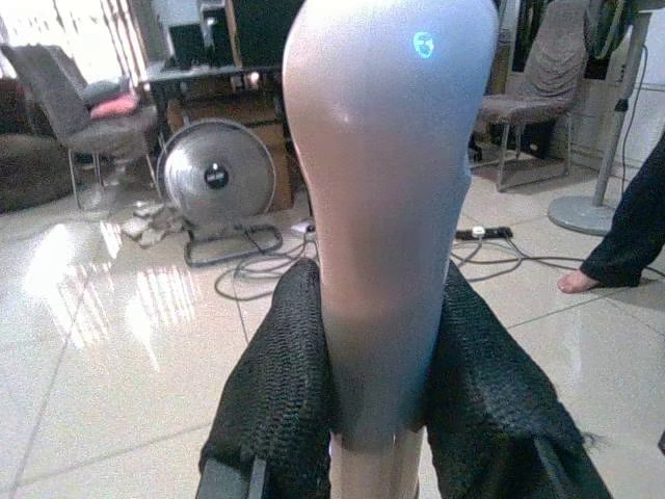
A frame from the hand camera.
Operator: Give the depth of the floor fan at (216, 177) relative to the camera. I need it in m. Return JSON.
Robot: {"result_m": 1.476}
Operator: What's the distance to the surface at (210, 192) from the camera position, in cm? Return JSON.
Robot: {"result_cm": 149.3}
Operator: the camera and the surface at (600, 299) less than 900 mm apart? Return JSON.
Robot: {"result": false}
